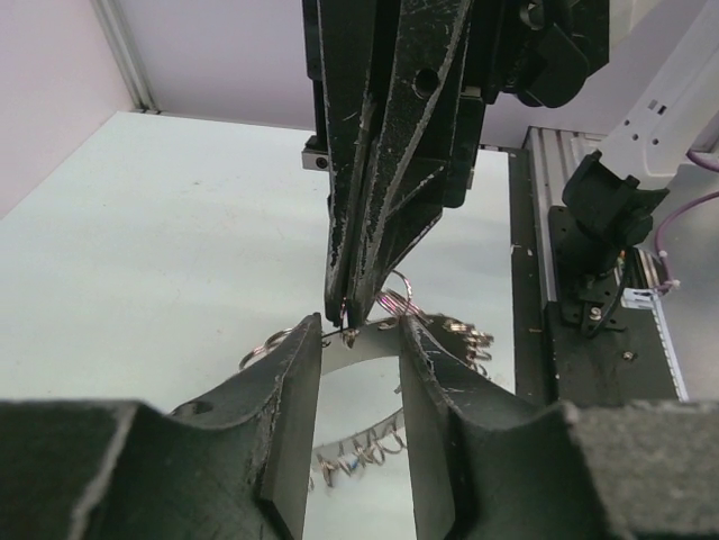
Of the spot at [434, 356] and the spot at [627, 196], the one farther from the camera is the spot at [627, 196].
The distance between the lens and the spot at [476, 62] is 6.5 in.
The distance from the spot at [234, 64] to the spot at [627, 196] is 26.1 in.
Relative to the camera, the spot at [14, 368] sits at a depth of 18.4 in.
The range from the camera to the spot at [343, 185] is 5.6 in.
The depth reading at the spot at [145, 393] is 17.6 in.
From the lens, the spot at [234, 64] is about 30.3 in away.
